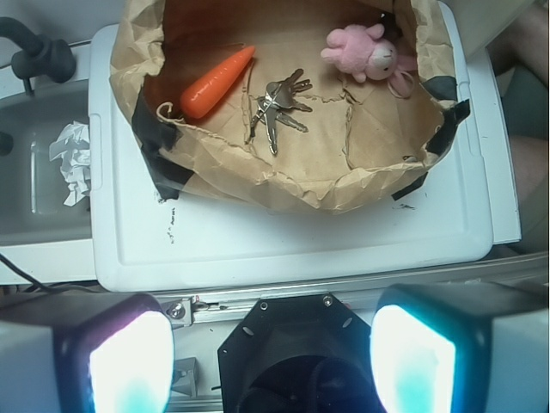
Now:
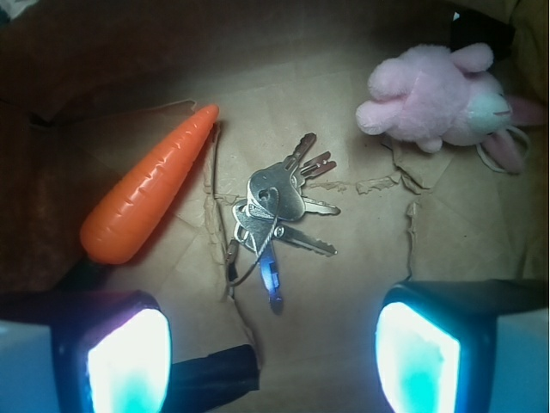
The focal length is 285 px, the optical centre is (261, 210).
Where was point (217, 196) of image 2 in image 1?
[249, 94]
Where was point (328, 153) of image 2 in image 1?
[309, 80]
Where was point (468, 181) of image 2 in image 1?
[382, 101]
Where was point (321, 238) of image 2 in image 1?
[301, 122]
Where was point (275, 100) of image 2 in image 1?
[284, 50]
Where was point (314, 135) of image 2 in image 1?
[302, 70]
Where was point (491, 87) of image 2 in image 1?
[385, 46]
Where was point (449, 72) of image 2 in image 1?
[364, 37]
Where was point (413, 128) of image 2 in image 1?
[347, 63]
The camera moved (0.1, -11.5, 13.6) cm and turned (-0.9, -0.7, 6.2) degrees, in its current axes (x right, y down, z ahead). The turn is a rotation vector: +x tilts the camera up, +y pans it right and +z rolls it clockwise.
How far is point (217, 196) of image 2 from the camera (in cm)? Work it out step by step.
Same point in image 1: (249, 94)
Lens distortion: small
With the camera's turn undone = (249, 94) rotated by (0.9, 0.7, -6.2) degrees = (240, 91)
Parallax in y = 91 - 196 = -105 px
Pixels from centre = 91 - 210 = -119 px
Depth = (focal length * move down - pixels from centre * move ahead) / parallax = (285 * (-11.5) - (-119) * 13.6) / (-105) = (-3277.5 - (-1618.4)) / (-105) = -1659.1 / (-105) = 15.8 cm
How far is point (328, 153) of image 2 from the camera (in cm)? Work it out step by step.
Same point in image 1: (309, 80)
Lens distortion: small
With the camera's turn undone = (309, 80) rotated by (0.9, 0.7, -6.2) degrees = (298, 70)
Parallax in y = 70 - 153 = -83 px
Pixels from centre = 70 - 210 = -140 px
Depth = (focal length * move down - pixels from centre * move ahead) / parallax = (285 * (-11.5) - (-140) * 13.6) / (-83) = (-3277.5 - (-1904)) / (-83) = -1373.5 / (-83) = 16.5 cm
